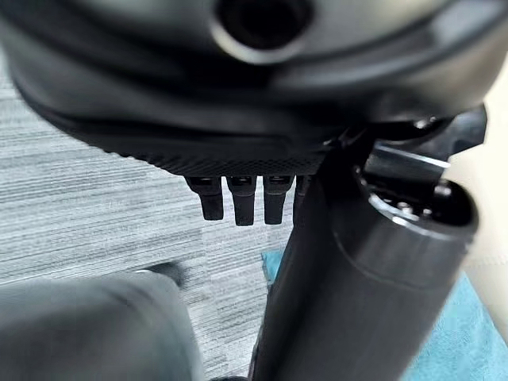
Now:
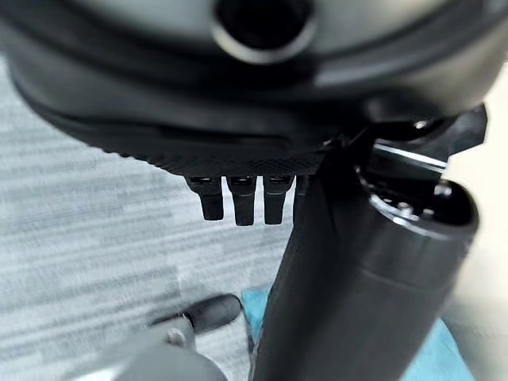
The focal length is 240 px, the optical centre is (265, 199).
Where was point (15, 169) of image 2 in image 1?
[30, 129]
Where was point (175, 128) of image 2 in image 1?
on the gripper
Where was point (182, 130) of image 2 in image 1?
on the gripper
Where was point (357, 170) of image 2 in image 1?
on the gripper
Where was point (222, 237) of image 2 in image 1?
hidden
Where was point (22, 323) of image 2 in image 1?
[46, 281]
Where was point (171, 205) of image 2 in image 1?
hidden
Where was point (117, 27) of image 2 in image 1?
on the gripper
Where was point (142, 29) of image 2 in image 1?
on the gripper
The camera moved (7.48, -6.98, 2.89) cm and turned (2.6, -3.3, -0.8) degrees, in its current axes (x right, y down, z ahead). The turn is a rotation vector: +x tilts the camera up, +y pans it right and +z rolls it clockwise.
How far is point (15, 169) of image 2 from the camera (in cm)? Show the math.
Match in image 1: (30, 129)
Lens distortion: small
Corrected for the turn = (30, 129) rotated by (-2.6, 3.3, 0.8) degrees = (59, 141)
Shift in x = 59 − 15 = 44 px
Pixels from centre = 59 − 265 = -206 px
Depth = (focal length × move right − pixels from centre × move ahead) ÷ shift = (240 × 7.48 − (-206) × 2.89) ÷ 44 = (1795.2 − (-595.34)) ÷ 44 = 2390.54 ÷ 44 = 54.3 cm
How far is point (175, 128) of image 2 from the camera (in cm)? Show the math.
Match in image 1: it moves with the camera, so can't triangulate
Depth by eye ≈ 5.6 cm
